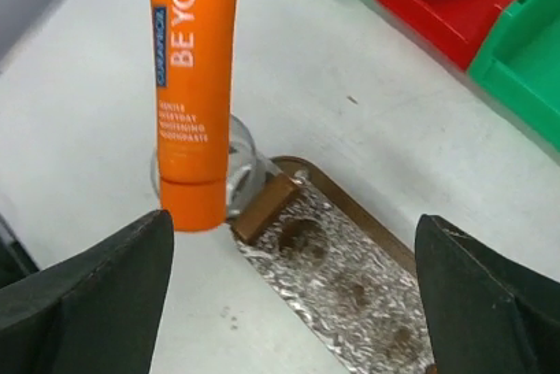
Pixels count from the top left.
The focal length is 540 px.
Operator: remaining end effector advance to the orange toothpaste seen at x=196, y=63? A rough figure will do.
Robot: 8 cm
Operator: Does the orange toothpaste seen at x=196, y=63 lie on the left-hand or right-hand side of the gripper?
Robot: left
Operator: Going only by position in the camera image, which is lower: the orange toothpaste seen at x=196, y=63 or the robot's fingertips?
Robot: the robot's fingertips
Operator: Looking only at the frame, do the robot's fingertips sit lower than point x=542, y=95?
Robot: yes
